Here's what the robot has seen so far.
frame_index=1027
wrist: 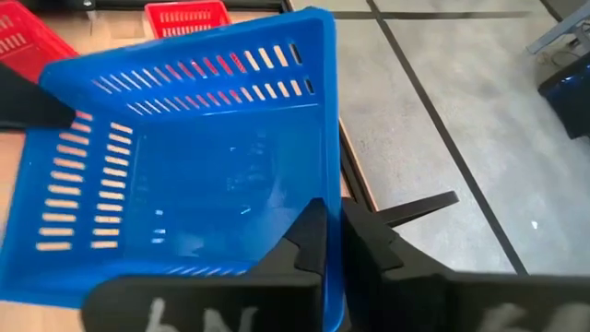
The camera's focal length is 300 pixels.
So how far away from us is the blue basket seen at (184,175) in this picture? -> 0.175 m.
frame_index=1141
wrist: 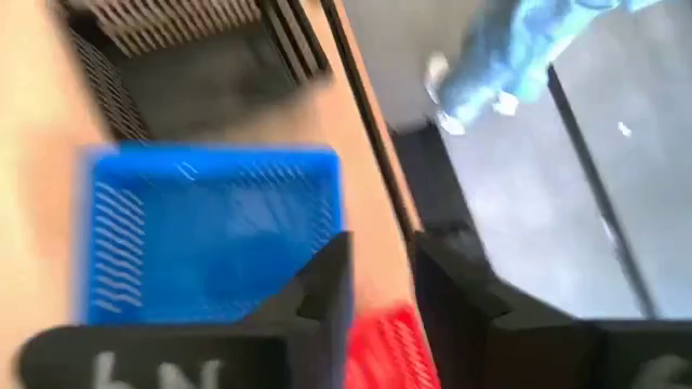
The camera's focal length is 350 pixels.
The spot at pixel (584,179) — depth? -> 1.473 m.
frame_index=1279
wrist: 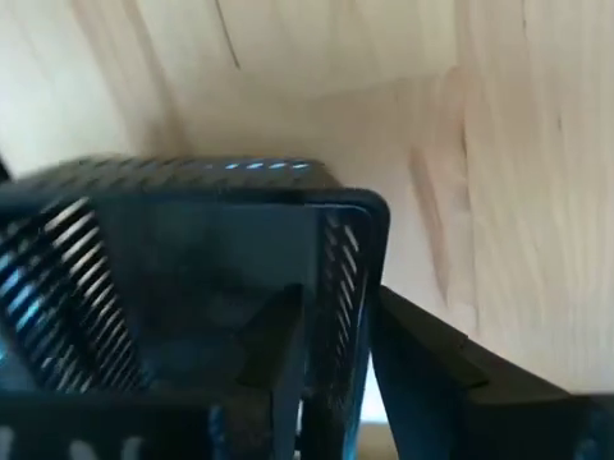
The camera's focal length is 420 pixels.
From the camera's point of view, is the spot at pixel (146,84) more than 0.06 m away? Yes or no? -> Yes.
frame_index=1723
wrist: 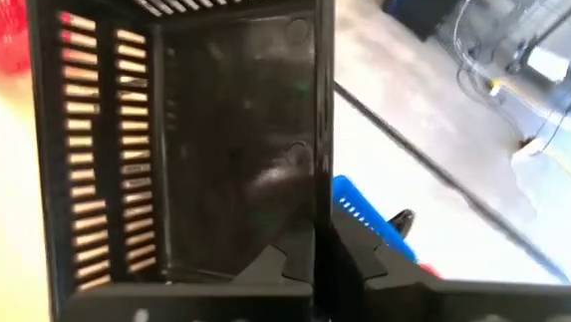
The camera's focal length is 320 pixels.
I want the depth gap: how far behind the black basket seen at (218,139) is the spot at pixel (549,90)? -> 2.628 m.
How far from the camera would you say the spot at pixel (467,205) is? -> 1.735 m.
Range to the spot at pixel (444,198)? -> 1.707 m.
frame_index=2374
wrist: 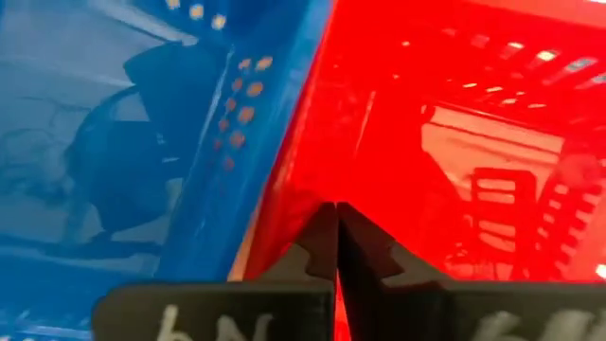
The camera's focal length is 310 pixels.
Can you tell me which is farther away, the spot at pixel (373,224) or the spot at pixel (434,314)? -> The spot at pixel (373,224).
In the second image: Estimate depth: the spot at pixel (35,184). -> 0.274 m.
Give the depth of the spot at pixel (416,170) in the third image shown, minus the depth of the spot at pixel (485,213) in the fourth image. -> -1.620 m.
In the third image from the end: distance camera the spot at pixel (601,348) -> 0.145 m.
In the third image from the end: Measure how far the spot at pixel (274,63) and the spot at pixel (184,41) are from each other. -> 0.028 m.
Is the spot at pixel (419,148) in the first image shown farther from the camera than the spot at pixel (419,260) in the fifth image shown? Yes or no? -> Yes.
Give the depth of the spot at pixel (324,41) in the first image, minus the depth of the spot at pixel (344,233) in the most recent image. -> 0.028 m.
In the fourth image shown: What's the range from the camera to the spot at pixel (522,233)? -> 1.748 m.
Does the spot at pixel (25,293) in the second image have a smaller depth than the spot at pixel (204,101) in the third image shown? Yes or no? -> No.
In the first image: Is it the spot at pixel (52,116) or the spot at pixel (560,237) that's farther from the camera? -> The spot at pixel (560,237).
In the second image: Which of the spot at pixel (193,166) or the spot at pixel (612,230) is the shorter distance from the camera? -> The spot at pixel (193,166).
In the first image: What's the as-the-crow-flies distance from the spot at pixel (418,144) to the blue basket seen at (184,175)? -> 1.712 m.
